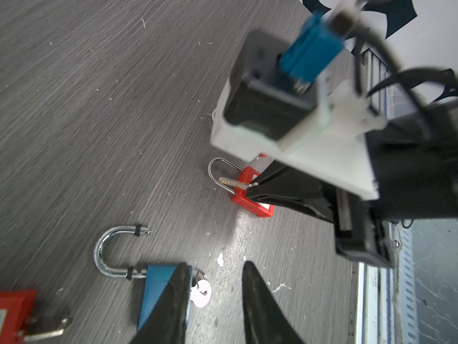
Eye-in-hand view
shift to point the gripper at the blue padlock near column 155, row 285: Left by 5cm; down by 6cm
